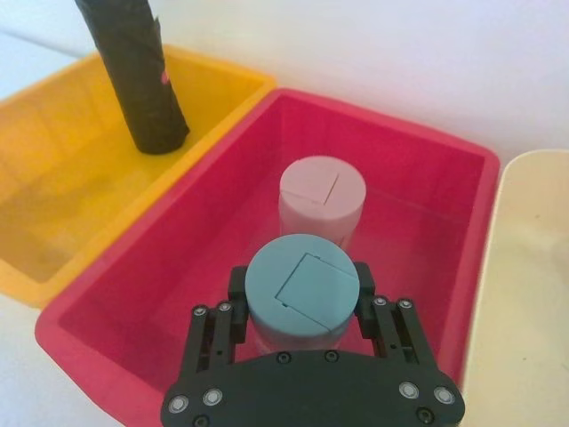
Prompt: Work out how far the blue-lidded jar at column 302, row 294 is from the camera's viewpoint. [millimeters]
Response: 147 millimeters

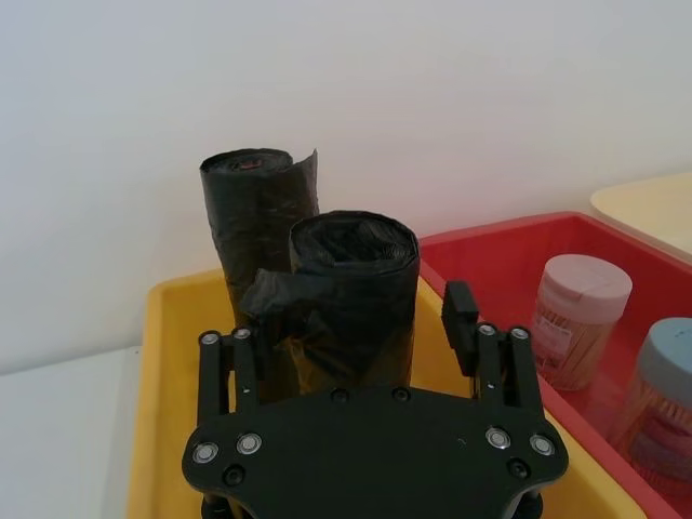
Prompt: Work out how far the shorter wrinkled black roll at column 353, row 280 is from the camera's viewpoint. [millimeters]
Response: 136 millimeters

